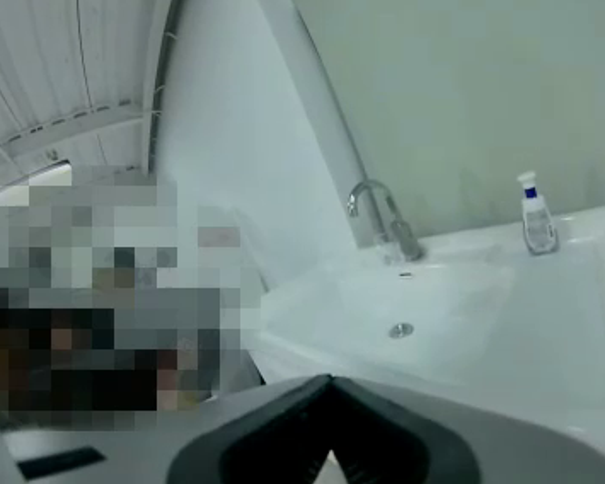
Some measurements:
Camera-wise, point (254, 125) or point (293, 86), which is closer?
point (293, 86)
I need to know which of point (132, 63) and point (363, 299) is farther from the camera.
point (132, 63)
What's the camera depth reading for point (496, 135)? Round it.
0.55 m
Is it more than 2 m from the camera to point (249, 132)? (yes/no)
no
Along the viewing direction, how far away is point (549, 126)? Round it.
0.43 m
